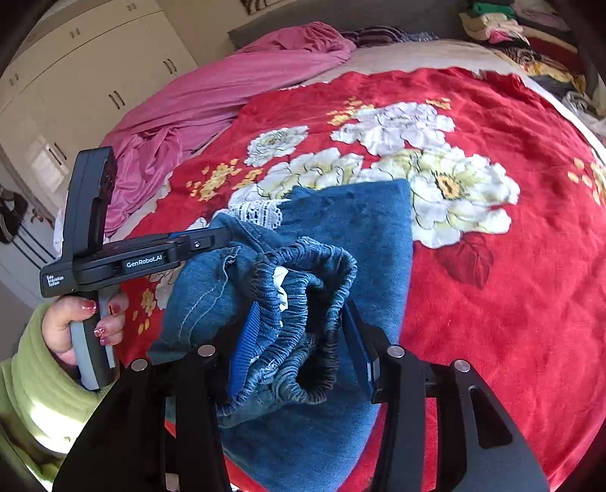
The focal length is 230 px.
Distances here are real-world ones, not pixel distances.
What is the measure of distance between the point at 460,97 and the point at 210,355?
474mm

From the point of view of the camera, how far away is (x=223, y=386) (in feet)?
0.210

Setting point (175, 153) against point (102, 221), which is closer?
point (102, 221)

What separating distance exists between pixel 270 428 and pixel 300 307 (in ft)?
0.273

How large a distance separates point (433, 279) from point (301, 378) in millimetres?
100

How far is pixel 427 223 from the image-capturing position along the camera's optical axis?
0.159 metres

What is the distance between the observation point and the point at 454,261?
13.0 cm

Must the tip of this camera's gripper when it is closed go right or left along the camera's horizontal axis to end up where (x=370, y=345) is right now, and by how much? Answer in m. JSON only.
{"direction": "right", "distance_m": 0.026}

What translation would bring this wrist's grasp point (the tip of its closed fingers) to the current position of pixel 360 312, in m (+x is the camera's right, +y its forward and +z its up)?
(0.034, 0.000, 0.000)

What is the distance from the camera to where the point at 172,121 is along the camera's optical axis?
569 mm

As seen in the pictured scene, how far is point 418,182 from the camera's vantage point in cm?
19.1

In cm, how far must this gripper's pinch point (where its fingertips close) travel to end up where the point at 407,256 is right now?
7.4

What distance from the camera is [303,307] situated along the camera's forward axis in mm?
118

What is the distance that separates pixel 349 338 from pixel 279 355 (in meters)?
0.037

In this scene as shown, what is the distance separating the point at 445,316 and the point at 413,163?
0.159m

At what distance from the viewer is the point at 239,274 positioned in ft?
0.505

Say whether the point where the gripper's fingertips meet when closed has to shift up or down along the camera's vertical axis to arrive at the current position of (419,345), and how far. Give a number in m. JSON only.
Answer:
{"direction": "down", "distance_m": 0.020}

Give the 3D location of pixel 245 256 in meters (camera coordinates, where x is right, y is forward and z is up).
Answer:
(-0.039, 0.159, -0.005)

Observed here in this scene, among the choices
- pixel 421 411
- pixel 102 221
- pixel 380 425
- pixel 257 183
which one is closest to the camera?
pixel 421 411

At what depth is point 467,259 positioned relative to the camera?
126mm

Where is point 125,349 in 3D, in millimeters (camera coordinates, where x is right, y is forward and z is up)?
(-233, 223, -134)

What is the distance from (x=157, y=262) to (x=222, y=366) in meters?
0.097

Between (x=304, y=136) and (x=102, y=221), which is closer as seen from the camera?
(x=102, y=221)

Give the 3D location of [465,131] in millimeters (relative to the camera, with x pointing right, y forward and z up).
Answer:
(209, 212, 149)

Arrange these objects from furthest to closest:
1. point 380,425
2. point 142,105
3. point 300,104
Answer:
point 142,105, point 300,104, point 380,425

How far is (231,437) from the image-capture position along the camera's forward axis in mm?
113

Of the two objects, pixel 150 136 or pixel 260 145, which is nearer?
pixel 260 145
